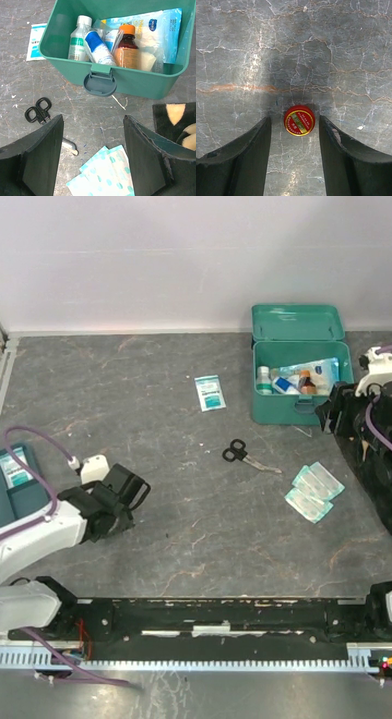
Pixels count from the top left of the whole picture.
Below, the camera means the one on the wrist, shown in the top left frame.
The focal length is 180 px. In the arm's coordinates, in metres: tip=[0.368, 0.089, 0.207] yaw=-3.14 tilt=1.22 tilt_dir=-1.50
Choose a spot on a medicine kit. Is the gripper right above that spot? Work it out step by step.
Medicine kit: at (139, 83)
Where the gripper would land: (114, 140)
Error right in the picture ≈ 0.047 m
Error up in the picture ≈ 0.076 m
Picture right, in the arm's axes = (cos(yaw), sin(yaw)) = (cos(-3.14), sin(-3.14)) = (-1.000, -0.002)
Picture up, in the arm's axes = (-sin(yaw), cos(yaw)) = (0.002, -1.000)
Move = error right × picture right + error up × picture up = 0.047 × (-1.000, -0.002) + 0.076 × (0.002, -1.000) = (-0.047, -0.076) m
New position = tip + move = (0.368, 0.089) + (-0.047, -0.076) = (0.321, 0.013) m
Length of the move = √((-0.047)² + (-0.076)²) = 0.089 m
Lined up (within 0.02 m)? 0.089 ≥ 0.02, so no
